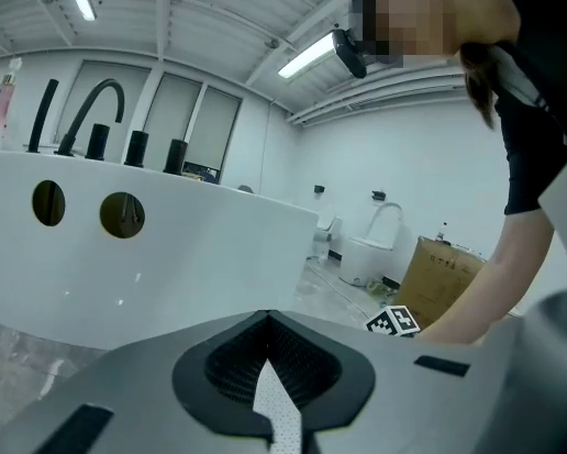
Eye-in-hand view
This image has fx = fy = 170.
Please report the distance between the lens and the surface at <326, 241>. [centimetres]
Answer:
~216.5 cm
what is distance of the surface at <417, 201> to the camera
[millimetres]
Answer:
~1793 mm
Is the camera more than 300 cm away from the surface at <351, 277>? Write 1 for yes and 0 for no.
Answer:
0
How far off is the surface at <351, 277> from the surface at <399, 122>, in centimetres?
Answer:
~229.5 cm
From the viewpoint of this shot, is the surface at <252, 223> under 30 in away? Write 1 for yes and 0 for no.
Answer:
1
